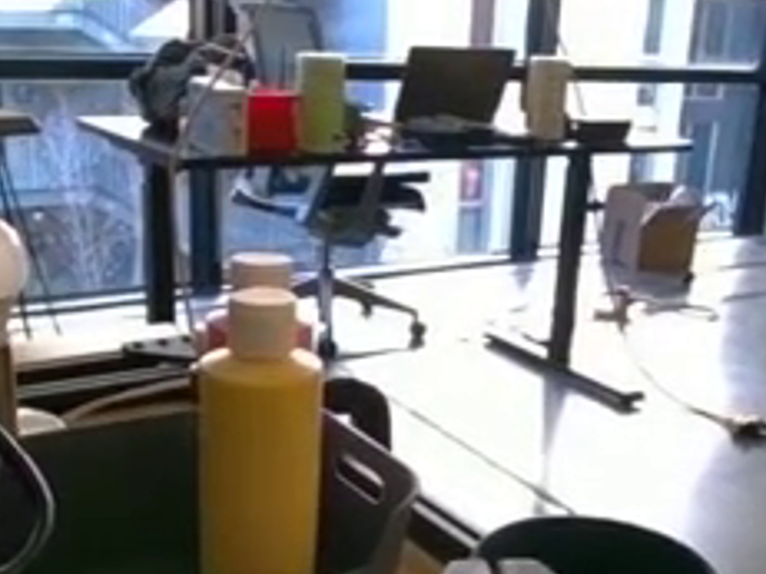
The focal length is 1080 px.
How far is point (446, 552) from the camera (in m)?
0.570
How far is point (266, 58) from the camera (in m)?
3.070
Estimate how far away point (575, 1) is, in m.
4.453
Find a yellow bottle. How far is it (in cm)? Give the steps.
Position in the image: (260, 379)
Edge pixels: (200, 449), (319, 449)
Size in the image = 319 − 200 = 119 px
Physical size ≈ 4.9 cm
Depth = focal length × physical size / size in the image = 1080 × 4.9 / 119 = 44.5 cm
